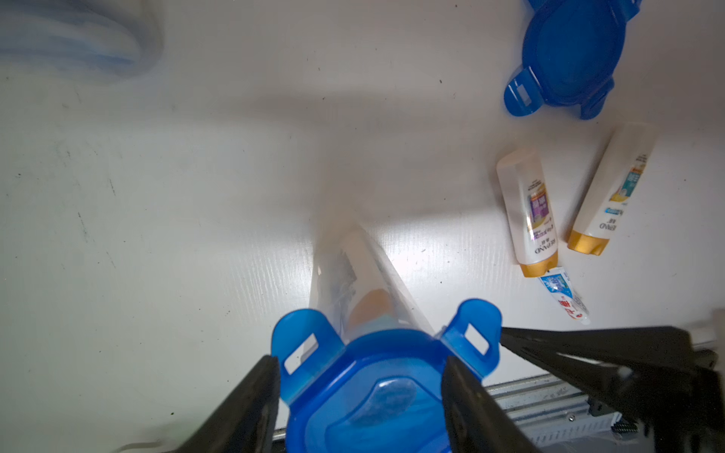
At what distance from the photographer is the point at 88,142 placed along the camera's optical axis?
180 millimetres

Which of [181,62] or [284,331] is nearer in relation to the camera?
[284,331]

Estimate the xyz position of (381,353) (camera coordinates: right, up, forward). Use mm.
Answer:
(7, -45, 95)

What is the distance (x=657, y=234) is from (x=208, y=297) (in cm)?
48.4

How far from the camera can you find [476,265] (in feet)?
0.868

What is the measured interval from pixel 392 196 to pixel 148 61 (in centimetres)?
19.9

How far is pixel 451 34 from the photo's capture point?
7.68 inches

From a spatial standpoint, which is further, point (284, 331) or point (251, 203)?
point (251, 203)

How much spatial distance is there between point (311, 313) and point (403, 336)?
0.037 meters

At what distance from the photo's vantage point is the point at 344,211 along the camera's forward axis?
22.4 centimetres

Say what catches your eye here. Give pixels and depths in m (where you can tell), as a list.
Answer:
- toothpaste tube [564, 298]: 0.278 m
- jar wall [364, 271]
- lid [376, 384]: 0.098 m
- blurred clear container [79, 43]

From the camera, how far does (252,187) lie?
0.677 ft

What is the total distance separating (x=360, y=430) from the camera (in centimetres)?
10.4

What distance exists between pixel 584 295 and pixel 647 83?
212 millimetres

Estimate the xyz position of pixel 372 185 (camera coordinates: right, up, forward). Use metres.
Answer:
(0.010, 0.033, 0.221)

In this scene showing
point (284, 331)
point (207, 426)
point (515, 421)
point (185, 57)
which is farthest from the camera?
point (515, 421)

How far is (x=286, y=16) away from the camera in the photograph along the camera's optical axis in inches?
6.92

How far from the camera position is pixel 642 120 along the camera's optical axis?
0.244 meters
